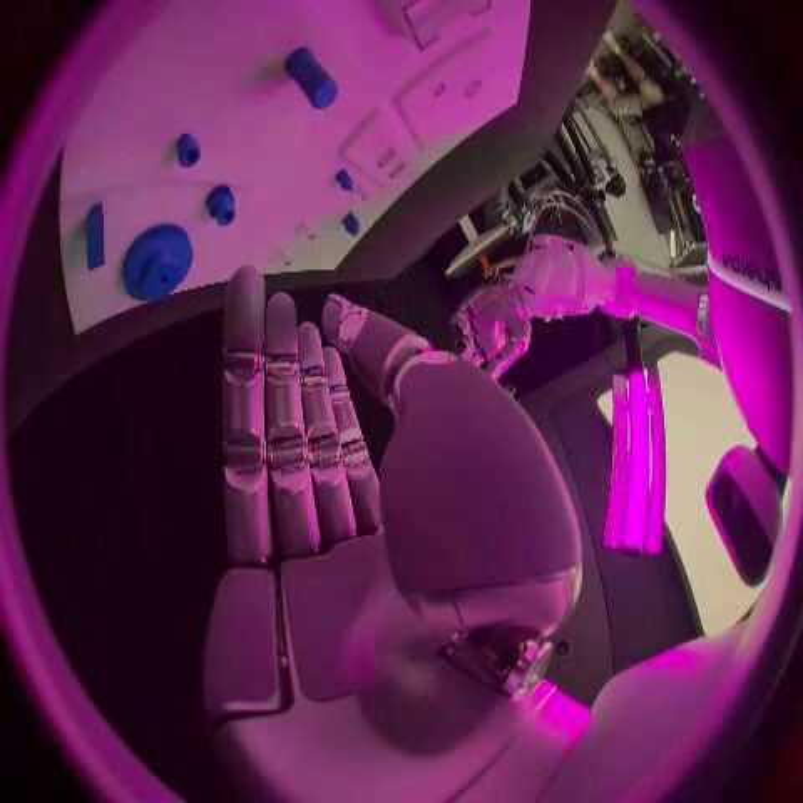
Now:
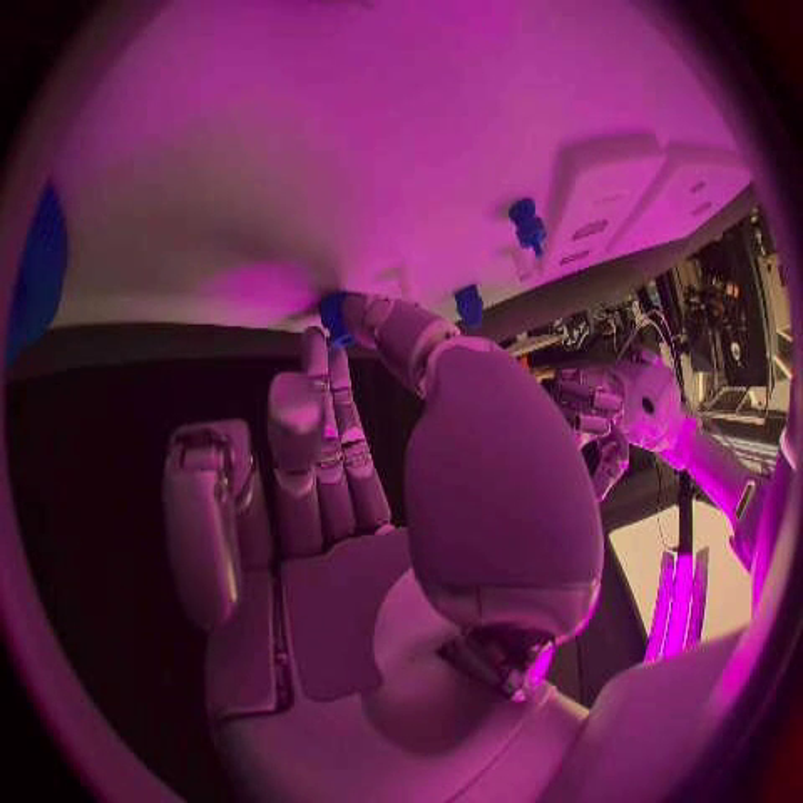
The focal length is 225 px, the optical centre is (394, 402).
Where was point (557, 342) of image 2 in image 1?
[506, 231]
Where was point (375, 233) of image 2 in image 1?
[285, 218]
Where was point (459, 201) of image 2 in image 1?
[310, 192]
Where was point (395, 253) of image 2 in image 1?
[297, 220]
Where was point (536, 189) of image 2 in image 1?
[340, 167]
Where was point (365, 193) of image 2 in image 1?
[276, 210]
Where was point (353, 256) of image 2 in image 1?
[280, 229]
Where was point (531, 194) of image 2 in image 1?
[340, 169]
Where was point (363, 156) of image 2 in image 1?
[271, 202]
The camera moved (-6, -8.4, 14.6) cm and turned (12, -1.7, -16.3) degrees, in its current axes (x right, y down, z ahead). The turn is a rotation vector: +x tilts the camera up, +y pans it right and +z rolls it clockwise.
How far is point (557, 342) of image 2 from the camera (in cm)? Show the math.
Same point in image 1: (506, 231)
Lens distortion: too large to triangulate
Estimated depth ≈ 122.9 cm
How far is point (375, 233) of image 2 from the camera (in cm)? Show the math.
Same point in image 1: (285, 218)
Lens distortion: too large to triangulate
Estimated depth ≈ 8.1 cm
